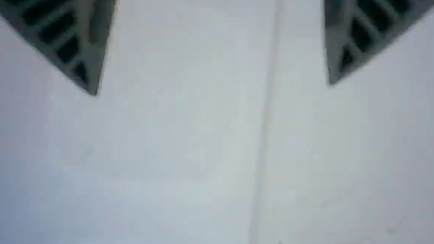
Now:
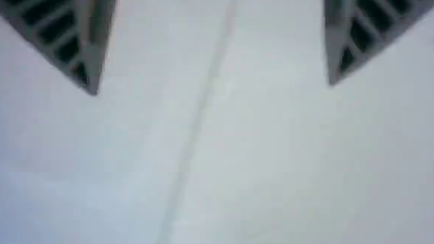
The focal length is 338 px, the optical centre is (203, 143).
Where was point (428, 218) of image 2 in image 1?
[390, 187]
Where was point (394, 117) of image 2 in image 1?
[339, 103]
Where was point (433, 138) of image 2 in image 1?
[378, 115]
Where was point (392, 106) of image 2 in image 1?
[334, 93]
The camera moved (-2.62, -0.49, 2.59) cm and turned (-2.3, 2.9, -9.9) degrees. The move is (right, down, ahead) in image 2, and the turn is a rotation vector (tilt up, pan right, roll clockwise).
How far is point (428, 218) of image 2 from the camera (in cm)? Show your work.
In image 1: (390, 187)
Lens distortion: small
Corrected for the turn = (390, 187) rotated by (2.3, -2.9, 9.9) degrees = (359, 201)
Parallax in x = 359 - 428 = -69 px
Pixels from centre = 359 - 203 = 156 px
Depth = (focal length * move right - pixels from centre * move ahead) / parallax = (338 * (-2.62) - 156 * 2.59) / (-69) = (-885.56 - 404.04) / (-69) = -1289.6 / (-69) = 18.7 cm
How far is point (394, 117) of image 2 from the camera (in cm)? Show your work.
In image 1: (339, 103)
Lens distortion: small
Corrected for the turn = (339, 103) rotated by (2.3, -2.9, 9.9) degrees = (326, 112)
Parallax in x = 326 - 394 = -68 px
Pixels from centre = 326 - 203 = 123 px
Depth = (focal length * move right - pixels from centre * move ahead) / parallax = (338 * (-2.62) - 123 * 2.59) / (-68) = (-885.56 - 318.57) / (-68) = -1204.13 / (-68) = 17.7 cm
